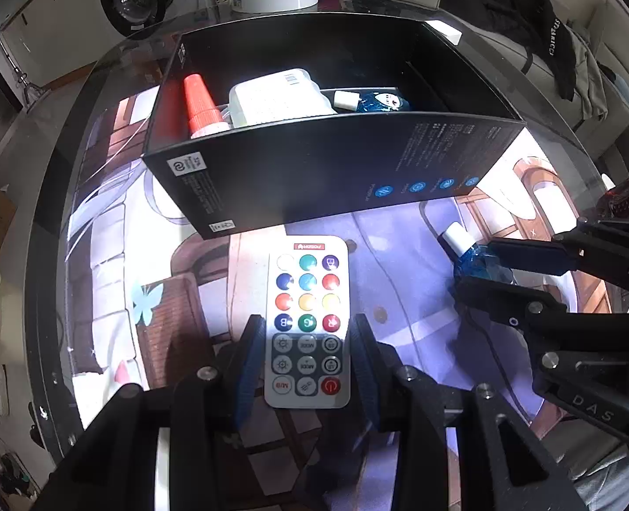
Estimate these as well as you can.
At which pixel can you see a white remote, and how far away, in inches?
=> (307, 293), 5.1 inches
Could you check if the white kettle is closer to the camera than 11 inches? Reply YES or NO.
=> I can't see the white kettle here.
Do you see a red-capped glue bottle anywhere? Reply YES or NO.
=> YES
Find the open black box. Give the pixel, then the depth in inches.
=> (310, 179), 4.5 inches
